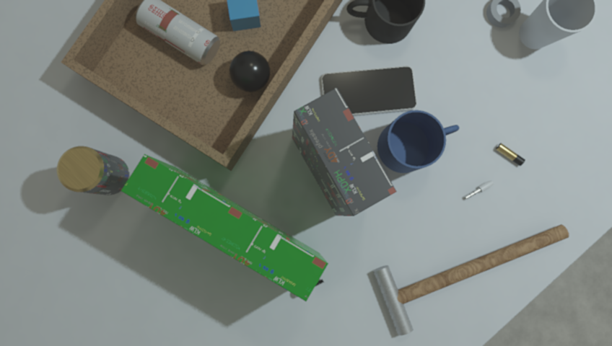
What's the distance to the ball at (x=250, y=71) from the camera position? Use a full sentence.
Relative to the camera, the ball at (x=250, y=71) sits at a depth of 0.77 metres.
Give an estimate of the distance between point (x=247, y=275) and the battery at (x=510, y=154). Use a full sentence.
The Euclidean distance from point (x=247, y=275) to the battery at (x=510, y=154) measures 0.49 metres.
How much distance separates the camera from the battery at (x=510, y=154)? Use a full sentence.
The camera is separated from the battery at (x=510, y=154) by 0.83 metres.
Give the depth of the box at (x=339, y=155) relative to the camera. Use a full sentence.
The box at (x=339, y=155) sits 0.61 metres from the camera.
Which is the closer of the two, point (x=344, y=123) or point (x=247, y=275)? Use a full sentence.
Point (x=344, y=123) and point (x=247, y=275) differ in depth, and the closer of them is point (x=344, y=123).
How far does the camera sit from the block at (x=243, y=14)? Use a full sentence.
From where the picture was taken, the block at (x=243, y=14) is about 0.79 metres away.
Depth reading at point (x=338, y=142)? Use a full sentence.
The camera is separated from point (x=338, y=142) by 0.61 metres.
